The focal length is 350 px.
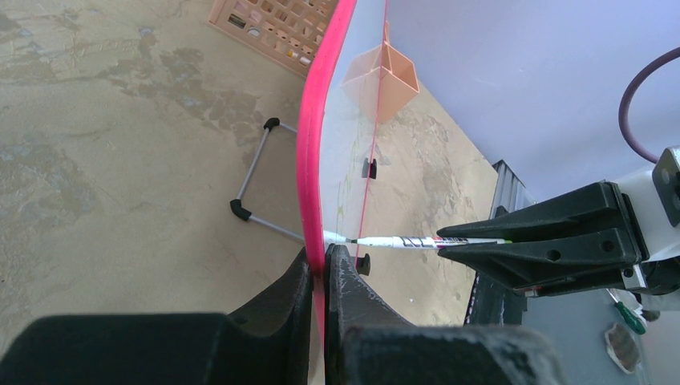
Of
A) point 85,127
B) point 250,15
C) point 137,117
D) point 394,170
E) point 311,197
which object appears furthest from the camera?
point 394,170

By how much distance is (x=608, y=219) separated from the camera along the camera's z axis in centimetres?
24.3

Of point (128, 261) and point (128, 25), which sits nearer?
point (128, 261)

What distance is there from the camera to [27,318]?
22.5cm

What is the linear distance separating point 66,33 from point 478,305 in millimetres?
621

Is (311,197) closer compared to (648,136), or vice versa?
(311,197)

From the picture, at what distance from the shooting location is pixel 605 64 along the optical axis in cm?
69.8

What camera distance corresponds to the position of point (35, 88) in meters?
0.293

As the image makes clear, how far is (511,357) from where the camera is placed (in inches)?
1.29

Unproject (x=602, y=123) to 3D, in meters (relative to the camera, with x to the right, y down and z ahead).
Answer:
(0.569, -0.161, 0.752)

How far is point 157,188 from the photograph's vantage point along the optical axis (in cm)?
31.8

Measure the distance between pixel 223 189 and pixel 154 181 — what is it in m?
0.065

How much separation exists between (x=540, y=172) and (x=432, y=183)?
41.1 cm

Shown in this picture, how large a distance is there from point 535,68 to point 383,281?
626 mm

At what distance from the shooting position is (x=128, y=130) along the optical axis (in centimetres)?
32.7

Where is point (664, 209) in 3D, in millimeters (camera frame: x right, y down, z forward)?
(211, 9, 225)

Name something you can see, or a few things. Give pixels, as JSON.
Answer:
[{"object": "wire stand", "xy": [254, 163]}]

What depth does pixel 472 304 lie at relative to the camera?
536 millimetres
